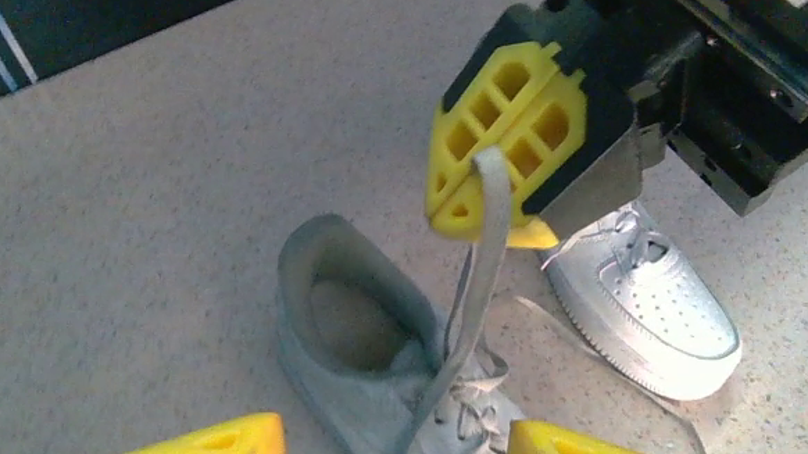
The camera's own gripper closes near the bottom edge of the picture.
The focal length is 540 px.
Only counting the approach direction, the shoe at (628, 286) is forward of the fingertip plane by 0.230 metres.
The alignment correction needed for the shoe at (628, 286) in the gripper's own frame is 0.147 metres to the right and 0.103 metres down.
